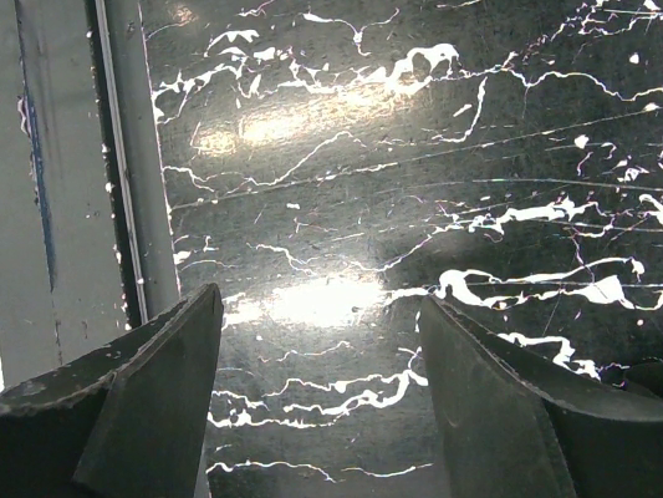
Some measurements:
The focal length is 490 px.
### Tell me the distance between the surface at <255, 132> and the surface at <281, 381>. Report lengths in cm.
15.8

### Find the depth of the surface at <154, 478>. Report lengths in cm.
9.4

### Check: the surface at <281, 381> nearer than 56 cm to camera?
Yes

